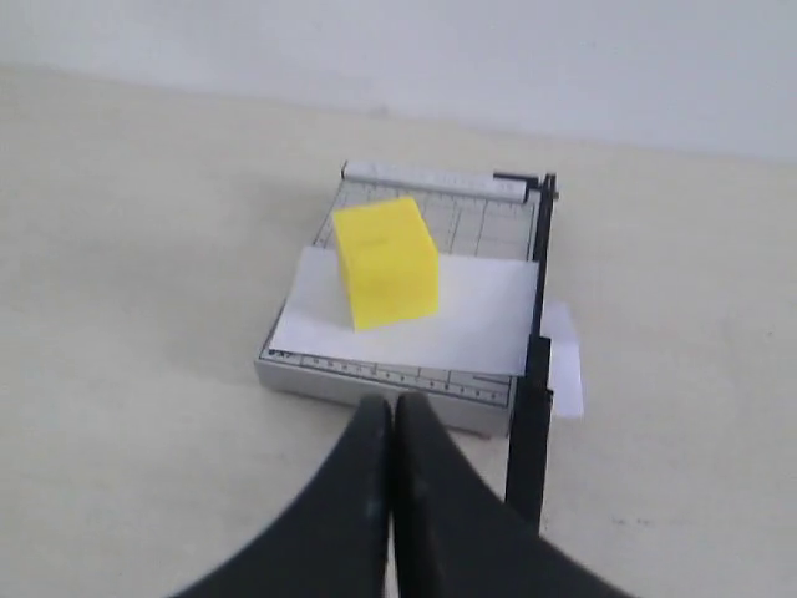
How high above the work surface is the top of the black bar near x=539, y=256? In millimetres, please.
51 mm.
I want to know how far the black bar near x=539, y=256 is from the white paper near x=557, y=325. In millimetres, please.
56 mm.
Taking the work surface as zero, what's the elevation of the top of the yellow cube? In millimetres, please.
99 mm.
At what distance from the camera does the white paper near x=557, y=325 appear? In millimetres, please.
479 mm.
